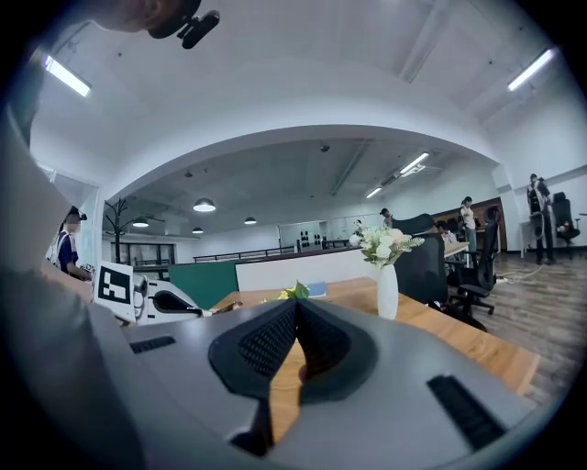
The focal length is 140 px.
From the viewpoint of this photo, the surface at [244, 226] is 503.1 centimeters away.
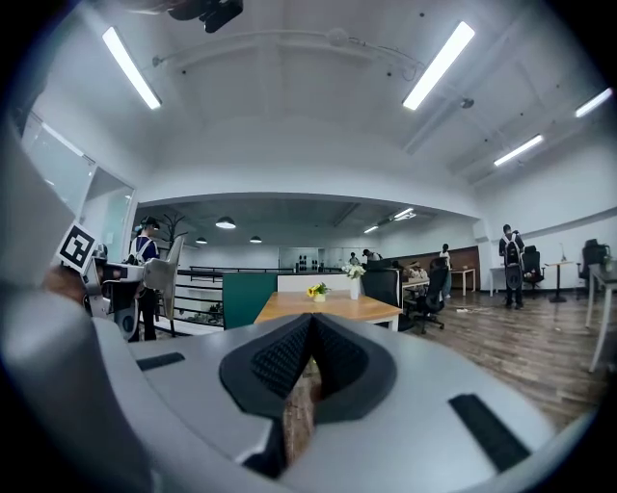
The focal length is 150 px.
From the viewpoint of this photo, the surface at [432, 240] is 431.7 centimeters away.
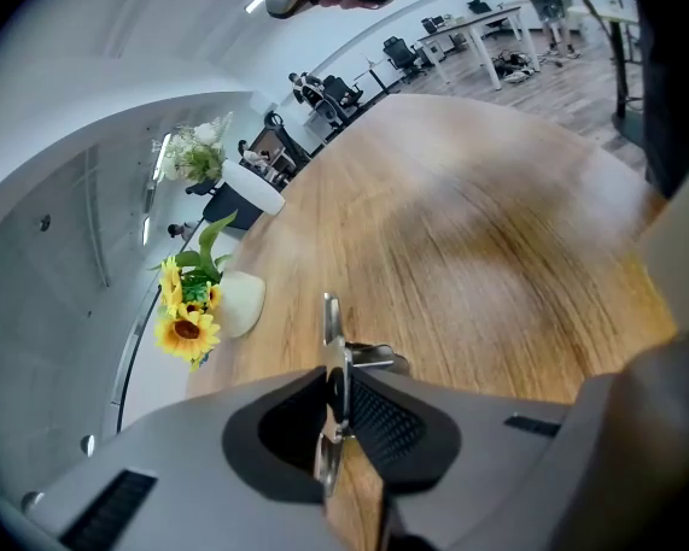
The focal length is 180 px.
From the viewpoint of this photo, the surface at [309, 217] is 32.3 centimeters away.
